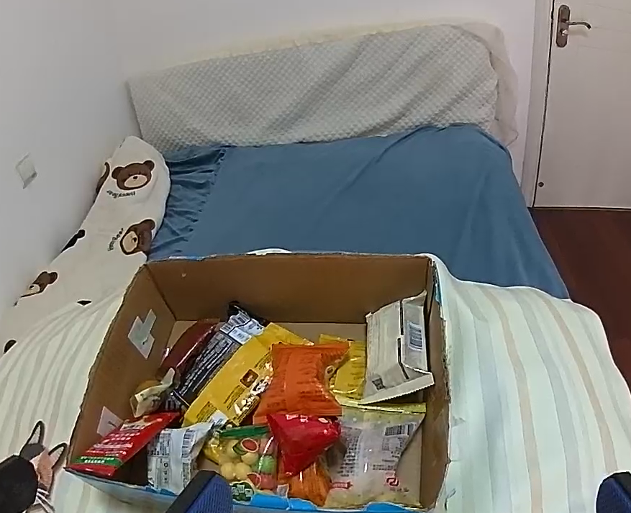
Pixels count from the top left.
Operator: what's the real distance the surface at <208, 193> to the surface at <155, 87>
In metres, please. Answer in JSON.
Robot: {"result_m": 0.731}
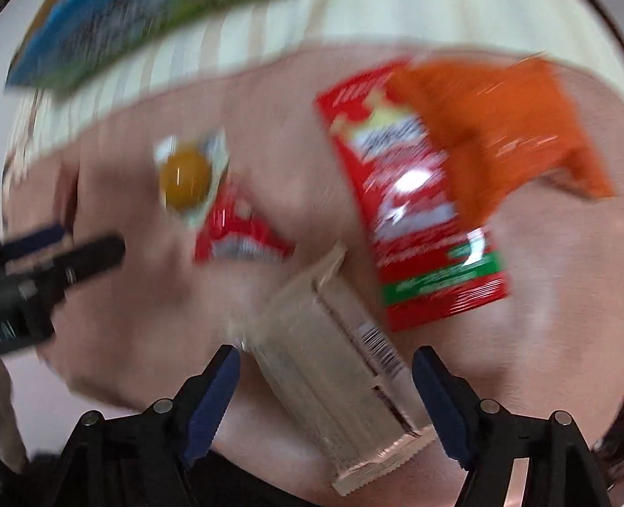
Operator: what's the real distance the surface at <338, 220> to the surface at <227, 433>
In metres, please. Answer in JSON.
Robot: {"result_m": 0.177}
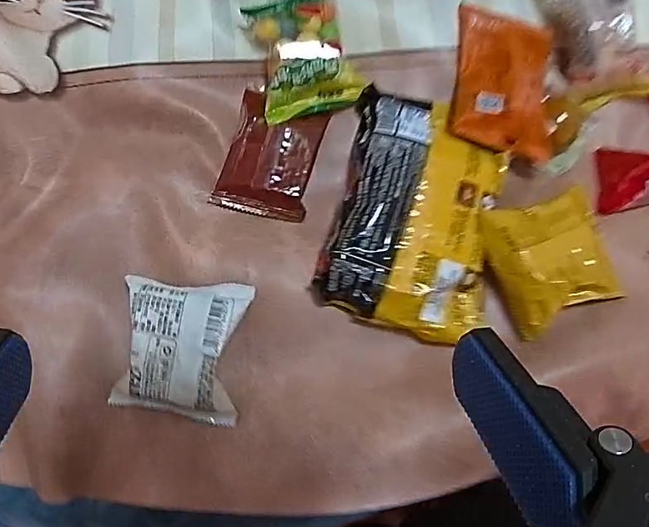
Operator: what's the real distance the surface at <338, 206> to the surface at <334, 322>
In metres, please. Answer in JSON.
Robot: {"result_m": 0.068}
